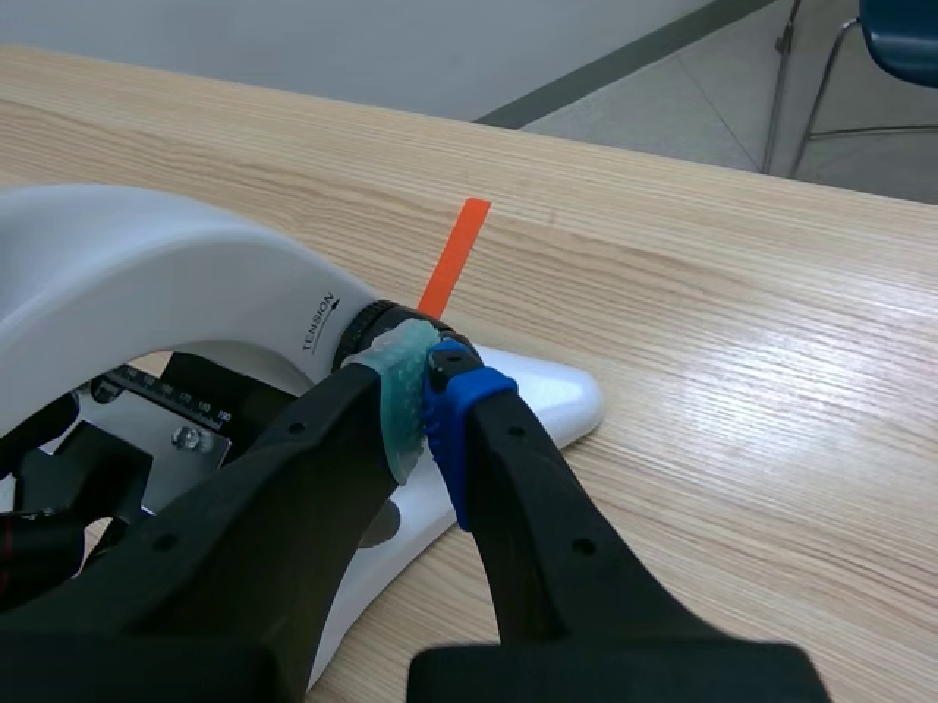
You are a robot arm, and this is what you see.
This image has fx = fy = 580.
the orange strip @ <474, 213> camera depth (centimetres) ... 43.3
